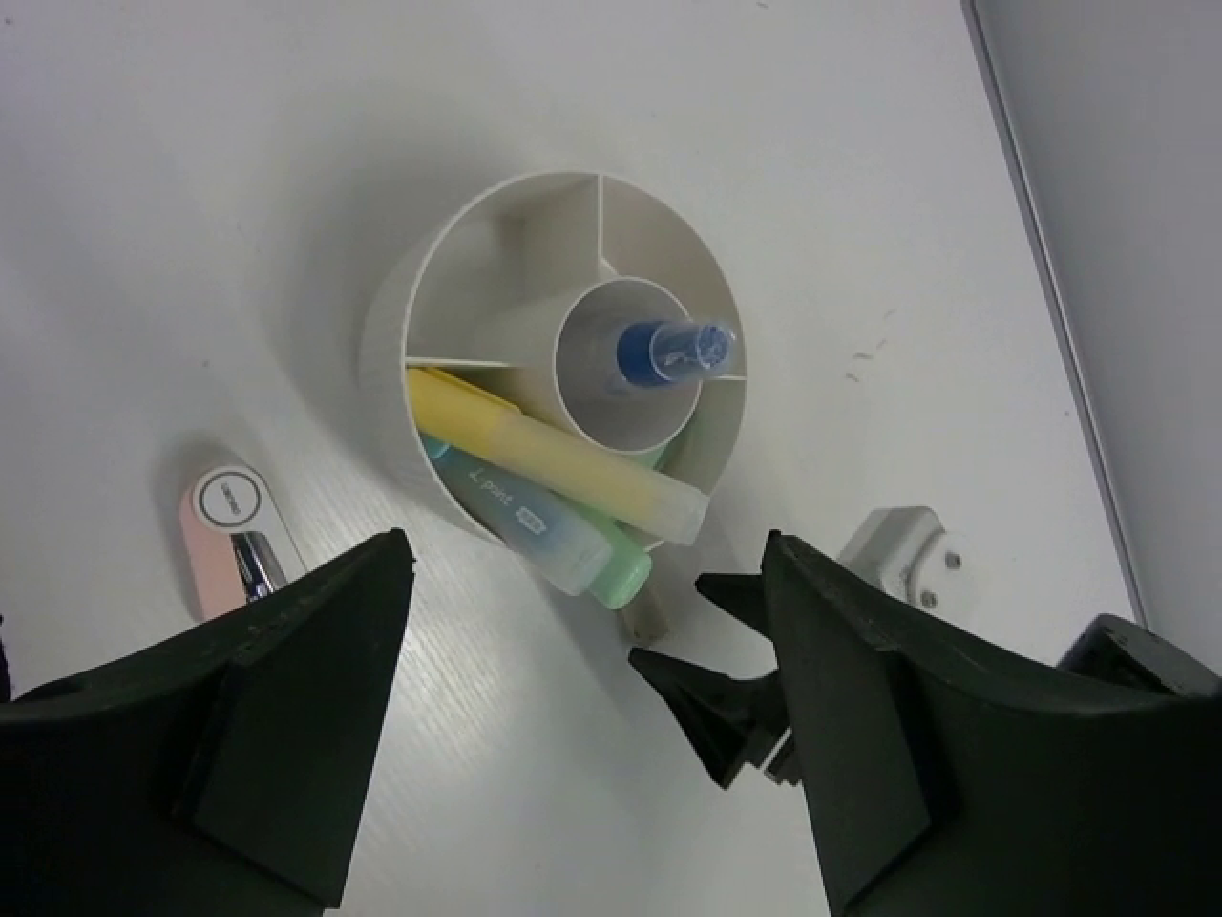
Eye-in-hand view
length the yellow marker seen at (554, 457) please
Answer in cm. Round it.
11 cm
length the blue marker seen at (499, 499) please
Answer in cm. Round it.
7 cm
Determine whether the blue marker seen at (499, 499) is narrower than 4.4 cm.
yep
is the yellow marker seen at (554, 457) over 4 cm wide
nope
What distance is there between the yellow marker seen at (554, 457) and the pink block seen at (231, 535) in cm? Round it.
13 cm
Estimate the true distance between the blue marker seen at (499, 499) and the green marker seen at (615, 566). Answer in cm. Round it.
5 cm
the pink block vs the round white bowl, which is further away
the round white bowl
